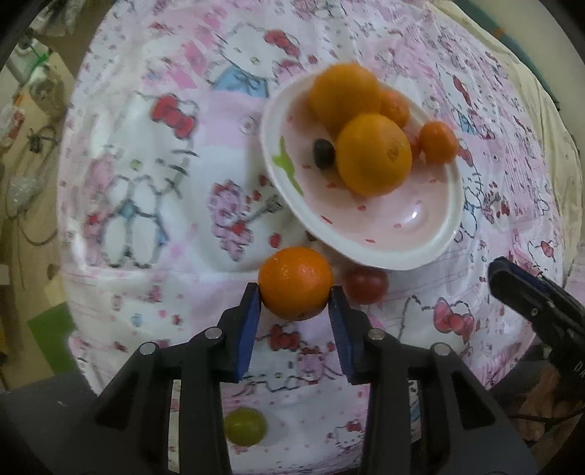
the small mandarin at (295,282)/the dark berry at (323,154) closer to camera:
the small mandarin
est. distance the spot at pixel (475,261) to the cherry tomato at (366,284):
16.1 cm
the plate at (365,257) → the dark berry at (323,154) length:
8.4 cm
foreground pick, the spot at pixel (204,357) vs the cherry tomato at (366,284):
the spot at pixel (204,357)
